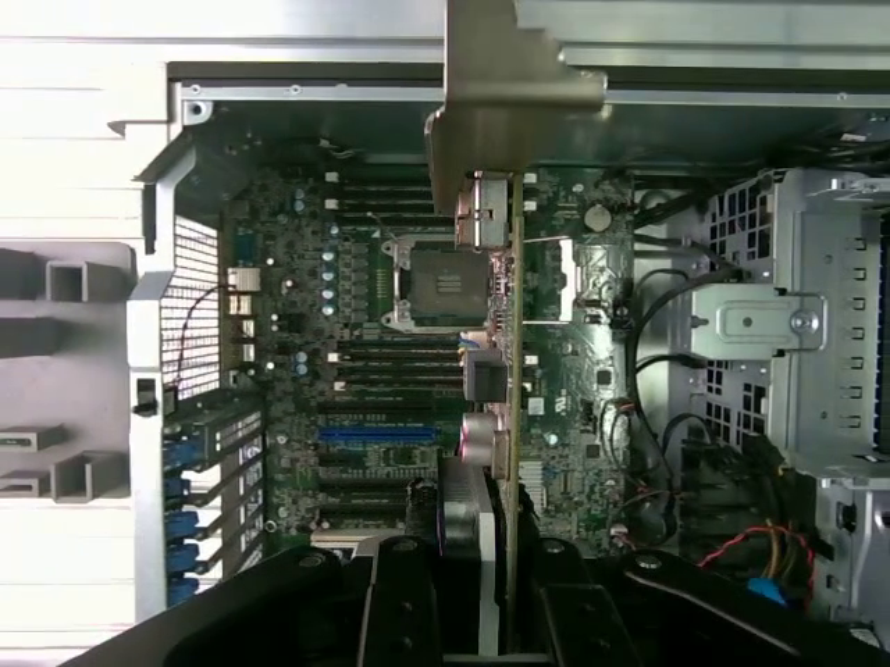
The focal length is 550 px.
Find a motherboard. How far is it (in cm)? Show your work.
Pixel: (369, 309)
Endpoints: (239, 356), (622, 356)
Span in the image = 622 − 239 = 383 px
Real span ≈ 29.3 cm
Distance = focal length × real span ÷ span in the image = 550 × 29.3 ÷ 383 = 42.1 cm
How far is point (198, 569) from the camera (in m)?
0.306
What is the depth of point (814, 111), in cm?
29.4
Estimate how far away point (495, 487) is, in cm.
12.7
